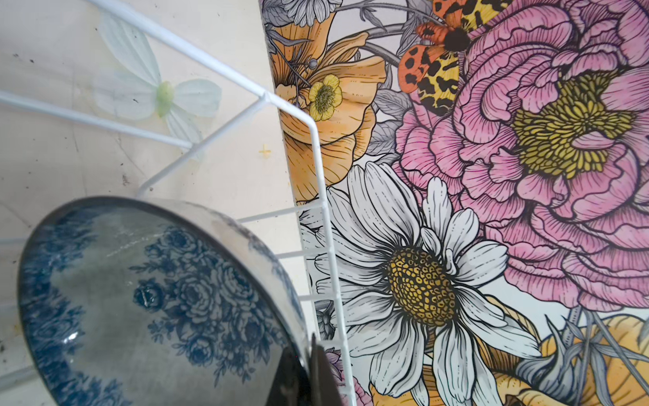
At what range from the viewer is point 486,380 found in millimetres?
341

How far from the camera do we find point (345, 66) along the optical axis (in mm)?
395

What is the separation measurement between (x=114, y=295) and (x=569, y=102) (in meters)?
0.419

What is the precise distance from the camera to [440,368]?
0.363 meters

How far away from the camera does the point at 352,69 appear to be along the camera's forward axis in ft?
1.279

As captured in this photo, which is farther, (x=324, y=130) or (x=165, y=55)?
(x=324, y=130)

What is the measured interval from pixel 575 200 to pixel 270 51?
0.453 metres

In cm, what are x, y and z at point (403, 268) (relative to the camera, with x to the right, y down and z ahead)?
(10.8, 8.7, 37.6)

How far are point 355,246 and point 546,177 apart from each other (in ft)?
0.765

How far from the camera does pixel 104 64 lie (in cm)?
16.6

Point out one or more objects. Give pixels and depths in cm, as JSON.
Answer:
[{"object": "blue-flowered bowl", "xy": [162, 307], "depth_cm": 12.9}]

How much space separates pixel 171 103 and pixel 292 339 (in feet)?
0.682

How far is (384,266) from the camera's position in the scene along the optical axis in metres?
0.385

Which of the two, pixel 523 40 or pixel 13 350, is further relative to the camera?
pixel 523 40

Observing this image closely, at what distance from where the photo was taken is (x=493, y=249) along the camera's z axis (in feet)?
1.087

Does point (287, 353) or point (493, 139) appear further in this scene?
point (493, 139)

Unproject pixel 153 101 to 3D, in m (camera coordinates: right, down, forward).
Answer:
(-0.132, -0.072, 0.193)

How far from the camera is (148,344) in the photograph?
125 millimetres
